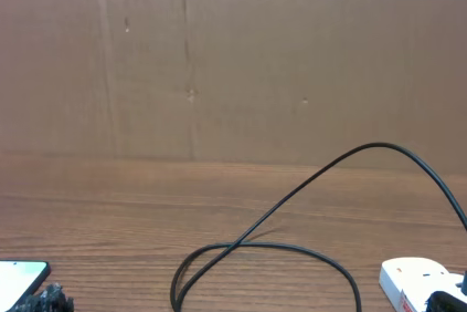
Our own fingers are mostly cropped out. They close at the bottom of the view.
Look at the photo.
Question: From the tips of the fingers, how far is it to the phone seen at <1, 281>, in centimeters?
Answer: Around 36.4 cm, I'd say.

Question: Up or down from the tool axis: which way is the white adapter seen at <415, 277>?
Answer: Go down.

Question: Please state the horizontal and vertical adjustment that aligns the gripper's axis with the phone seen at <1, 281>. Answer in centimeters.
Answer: Move the gripper 25.0 cm left and 17.0 cm down.

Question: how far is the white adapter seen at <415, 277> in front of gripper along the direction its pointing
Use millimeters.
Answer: 187 mm forward.

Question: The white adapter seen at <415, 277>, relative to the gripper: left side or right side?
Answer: Confirmed: right.

